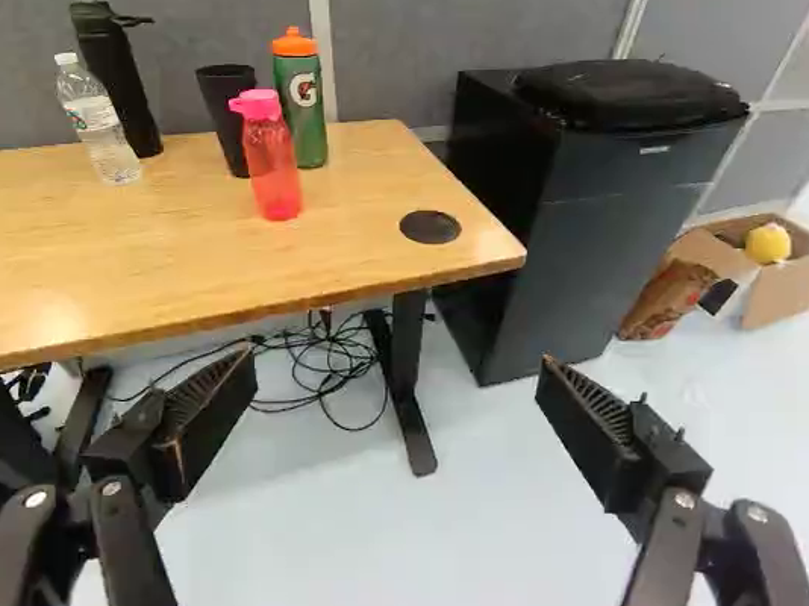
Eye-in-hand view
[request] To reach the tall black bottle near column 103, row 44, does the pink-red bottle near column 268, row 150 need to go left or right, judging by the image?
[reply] Left
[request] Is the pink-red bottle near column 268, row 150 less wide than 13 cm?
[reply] Yes
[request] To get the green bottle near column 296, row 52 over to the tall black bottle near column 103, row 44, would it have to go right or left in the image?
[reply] Left
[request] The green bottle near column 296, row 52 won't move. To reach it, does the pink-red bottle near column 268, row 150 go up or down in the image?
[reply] Up
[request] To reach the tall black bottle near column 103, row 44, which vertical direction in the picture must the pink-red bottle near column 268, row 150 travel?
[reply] Up
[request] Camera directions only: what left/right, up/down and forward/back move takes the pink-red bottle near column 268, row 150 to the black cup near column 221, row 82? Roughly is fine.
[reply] Left by 10 cm, up by 13 cm, forward by 6 cm
